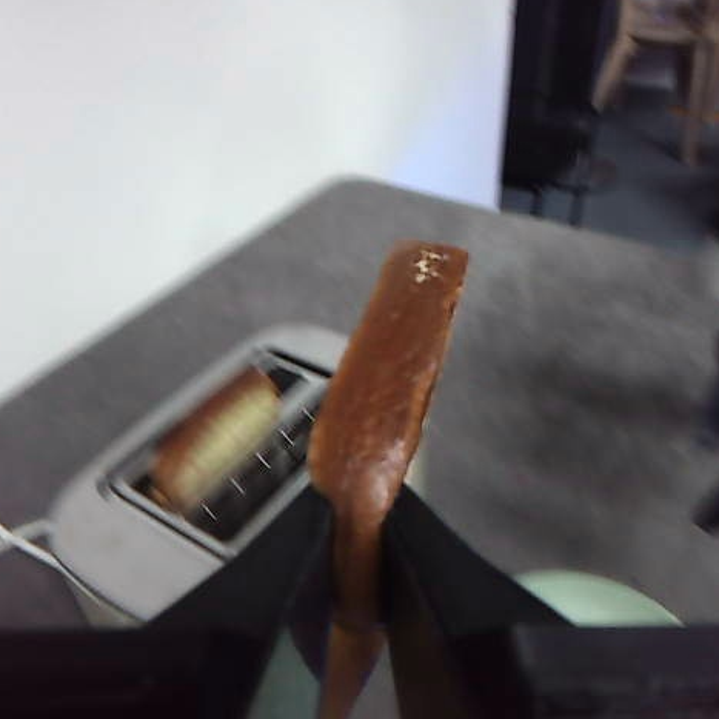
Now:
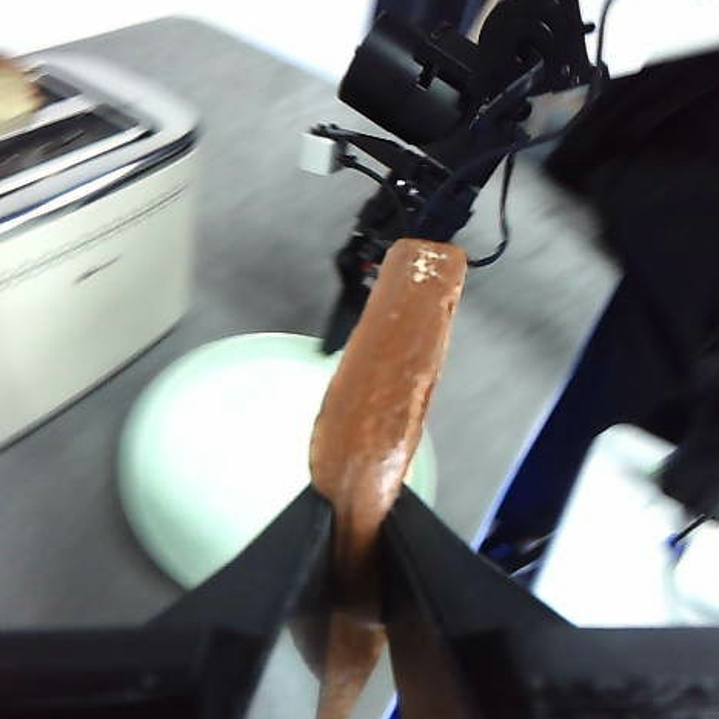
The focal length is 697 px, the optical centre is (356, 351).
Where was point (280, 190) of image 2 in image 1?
[472, 356]
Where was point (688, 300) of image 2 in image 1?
out of view
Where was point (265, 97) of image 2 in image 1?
hidden
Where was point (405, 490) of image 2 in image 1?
on the gripper
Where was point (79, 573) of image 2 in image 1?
out of view
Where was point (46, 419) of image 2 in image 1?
hidden
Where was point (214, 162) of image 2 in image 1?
hidden
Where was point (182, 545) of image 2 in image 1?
out of view
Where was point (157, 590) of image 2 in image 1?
out of view
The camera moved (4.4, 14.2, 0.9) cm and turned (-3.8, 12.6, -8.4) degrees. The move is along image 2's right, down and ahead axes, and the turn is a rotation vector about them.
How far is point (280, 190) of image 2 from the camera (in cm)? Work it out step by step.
Same point in image 1: (472, 356)
Lens distortion: small
Corrected for the turn = (472, 356) rotated by (3.8, -12.6, 8.4) degrees = (320, 315)
Disparity in y = 315 - 190 = 125 px
Pixels from centre = 315 - 351 = -36 px
Depth = (focal length * move down - pixels from centre * move ahead) / disparity = (697 * 14.2 - (-36) * 0.9) / 125 = (9897.4 - (-32.4)) / 125 = 9929.8 / 125 = 79.4 cm
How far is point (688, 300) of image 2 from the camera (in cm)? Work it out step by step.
Same point in image 1: out of view, so can't triangulate
Estimated depth: about 78.4 cm
